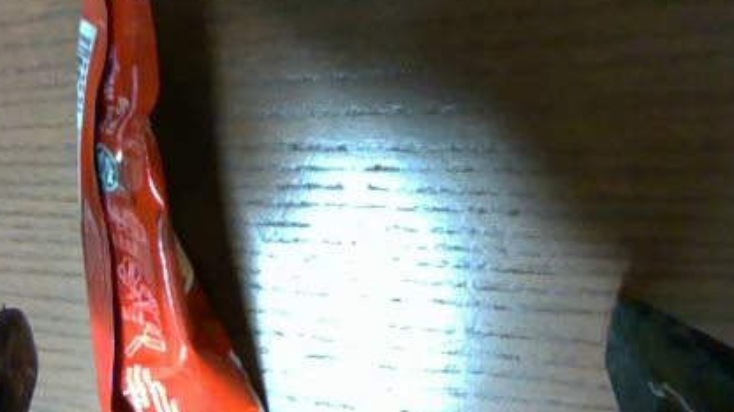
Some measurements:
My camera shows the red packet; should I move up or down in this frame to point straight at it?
down
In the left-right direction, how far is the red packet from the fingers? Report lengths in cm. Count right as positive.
-2.5
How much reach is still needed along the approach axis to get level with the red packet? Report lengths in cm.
0.7
